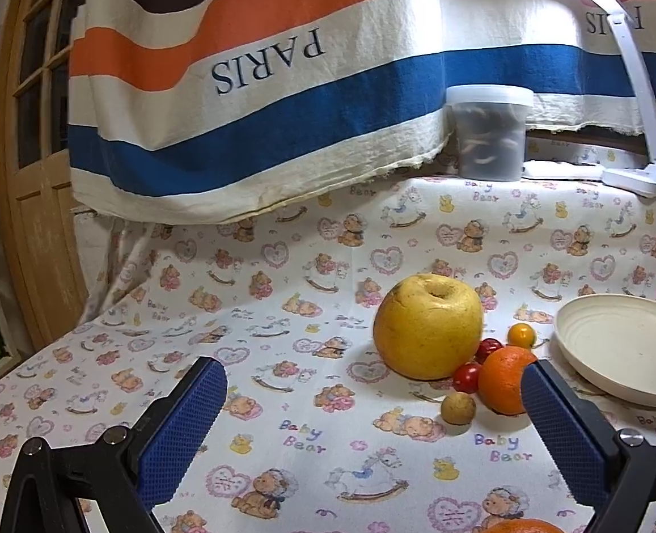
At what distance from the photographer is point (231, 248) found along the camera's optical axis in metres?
0.43

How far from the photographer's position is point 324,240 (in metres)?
0.40

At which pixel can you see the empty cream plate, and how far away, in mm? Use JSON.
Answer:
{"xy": [640, 358], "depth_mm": 216}

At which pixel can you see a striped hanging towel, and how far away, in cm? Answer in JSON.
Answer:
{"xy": [317, 51], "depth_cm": 30.7}

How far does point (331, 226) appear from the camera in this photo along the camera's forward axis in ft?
1.28

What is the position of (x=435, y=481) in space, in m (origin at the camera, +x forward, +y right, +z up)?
(0.168, 0.058, -0.126)

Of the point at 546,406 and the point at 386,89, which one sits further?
the point at 386,89

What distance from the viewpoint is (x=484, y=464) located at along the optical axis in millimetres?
172

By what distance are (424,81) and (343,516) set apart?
1.212 ft

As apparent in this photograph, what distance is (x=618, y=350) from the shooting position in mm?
236

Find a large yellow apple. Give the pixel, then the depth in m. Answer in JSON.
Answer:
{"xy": [428, 328], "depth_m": 0.236}

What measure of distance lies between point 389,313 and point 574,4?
439 mm

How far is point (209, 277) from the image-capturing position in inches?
17.20

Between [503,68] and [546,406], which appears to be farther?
[503,68]

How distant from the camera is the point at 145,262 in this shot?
446 millimetres

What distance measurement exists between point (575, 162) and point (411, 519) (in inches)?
19.04

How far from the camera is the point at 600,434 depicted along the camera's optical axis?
5.6cm

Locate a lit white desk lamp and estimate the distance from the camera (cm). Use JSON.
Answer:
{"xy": [640, 176], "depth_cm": 27.3}

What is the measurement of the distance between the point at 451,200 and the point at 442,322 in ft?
0.53

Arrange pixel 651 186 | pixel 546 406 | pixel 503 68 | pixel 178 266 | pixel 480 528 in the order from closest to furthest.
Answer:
pixel 546 406
pixel 480 528
pixel 651 186
pixel 503 68
pixel 178 266

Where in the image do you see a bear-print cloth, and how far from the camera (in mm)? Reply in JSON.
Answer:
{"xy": [317, 448], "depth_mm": 205}

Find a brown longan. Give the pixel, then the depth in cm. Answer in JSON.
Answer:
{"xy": [458, 407], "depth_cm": 20.4}

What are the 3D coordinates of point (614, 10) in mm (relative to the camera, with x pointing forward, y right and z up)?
(207, 312, 295)
